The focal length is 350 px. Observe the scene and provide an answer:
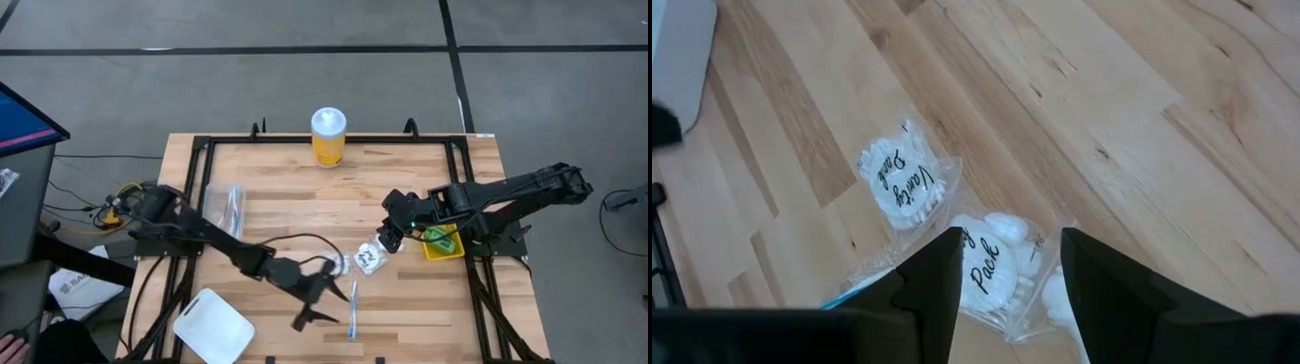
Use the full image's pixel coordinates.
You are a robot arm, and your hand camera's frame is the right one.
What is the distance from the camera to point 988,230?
25.6 cm

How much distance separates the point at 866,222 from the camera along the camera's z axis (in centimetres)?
31.8

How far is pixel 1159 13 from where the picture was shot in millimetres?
280

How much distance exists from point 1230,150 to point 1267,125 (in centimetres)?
3.0

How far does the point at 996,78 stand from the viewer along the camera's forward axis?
310 millimetres

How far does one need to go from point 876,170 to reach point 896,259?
0.080 metres

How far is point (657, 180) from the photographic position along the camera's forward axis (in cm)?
40.9

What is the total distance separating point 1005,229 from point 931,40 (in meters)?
0.206

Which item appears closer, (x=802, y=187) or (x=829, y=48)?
(x=802, y=187)

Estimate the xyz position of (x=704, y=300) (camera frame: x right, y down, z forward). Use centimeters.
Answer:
(-27.9, 12.1, 35.4)

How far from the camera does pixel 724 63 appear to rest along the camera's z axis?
41.7cm

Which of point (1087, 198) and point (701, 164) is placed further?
point (701, 164)

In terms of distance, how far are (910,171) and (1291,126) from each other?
28.1 centimetres

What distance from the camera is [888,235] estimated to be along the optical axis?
309 millimetres

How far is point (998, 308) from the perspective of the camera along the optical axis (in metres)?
0.251

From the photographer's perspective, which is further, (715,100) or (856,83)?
(715,100)

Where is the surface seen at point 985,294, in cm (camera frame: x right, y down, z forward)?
(0.7, 8.3, 25.2)
